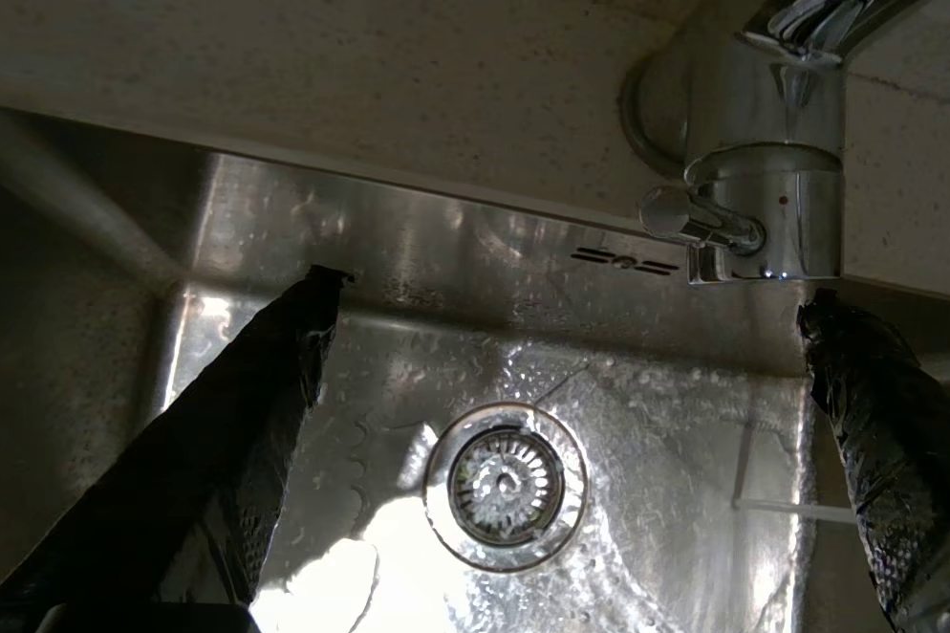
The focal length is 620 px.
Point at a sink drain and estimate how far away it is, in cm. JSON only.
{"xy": [506, 469], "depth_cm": 44.0}
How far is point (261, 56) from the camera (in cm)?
21.9
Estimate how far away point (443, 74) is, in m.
0.236
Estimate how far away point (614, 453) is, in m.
0.453
